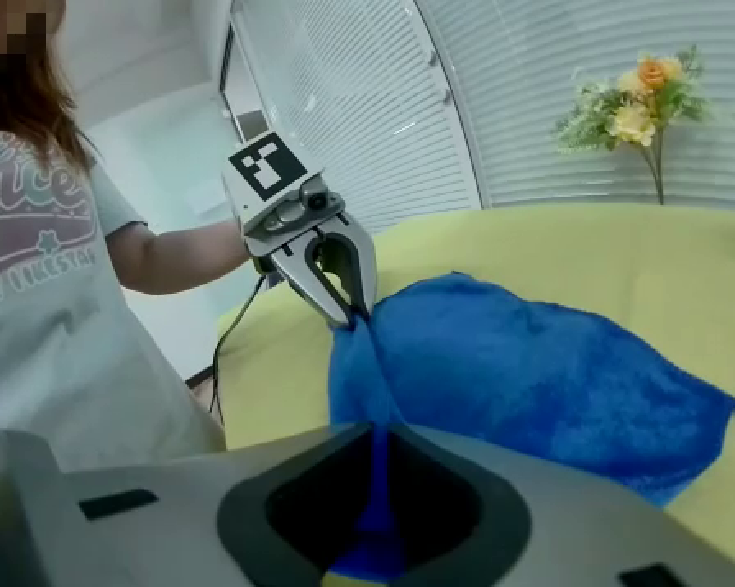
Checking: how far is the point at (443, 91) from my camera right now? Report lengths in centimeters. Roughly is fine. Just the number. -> 45
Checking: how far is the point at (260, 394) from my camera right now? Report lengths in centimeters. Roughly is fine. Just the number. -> 20
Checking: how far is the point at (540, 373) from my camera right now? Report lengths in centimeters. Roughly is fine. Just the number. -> 12
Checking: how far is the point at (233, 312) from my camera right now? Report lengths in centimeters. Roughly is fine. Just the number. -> 49
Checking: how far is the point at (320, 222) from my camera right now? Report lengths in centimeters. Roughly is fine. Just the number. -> 24
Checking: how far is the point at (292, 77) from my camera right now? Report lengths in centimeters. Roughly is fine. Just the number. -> 87
